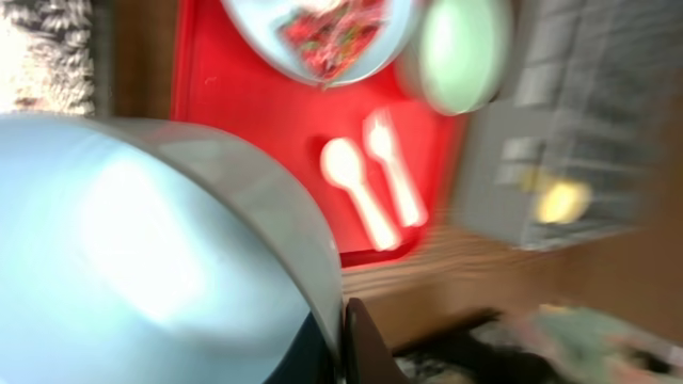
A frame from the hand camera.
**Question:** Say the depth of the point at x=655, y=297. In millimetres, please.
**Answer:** 783 millimetres

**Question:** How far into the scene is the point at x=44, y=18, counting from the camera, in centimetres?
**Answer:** 18.2 centimetres

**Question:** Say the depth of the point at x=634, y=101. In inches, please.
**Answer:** 27.0 inches

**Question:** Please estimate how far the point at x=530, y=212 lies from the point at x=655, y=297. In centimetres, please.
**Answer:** 65.7 centimetres

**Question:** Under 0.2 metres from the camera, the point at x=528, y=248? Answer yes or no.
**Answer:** no

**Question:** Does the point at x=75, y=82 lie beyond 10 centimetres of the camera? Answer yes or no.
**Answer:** yes

